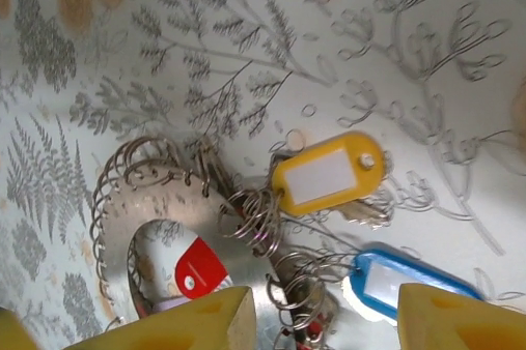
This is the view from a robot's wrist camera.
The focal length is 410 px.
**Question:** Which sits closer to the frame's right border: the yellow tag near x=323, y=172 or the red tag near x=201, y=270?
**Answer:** The yellow tag

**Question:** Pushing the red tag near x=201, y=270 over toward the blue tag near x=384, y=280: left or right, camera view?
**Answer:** Right

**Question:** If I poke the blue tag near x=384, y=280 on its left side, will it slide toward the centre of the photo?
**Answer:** No

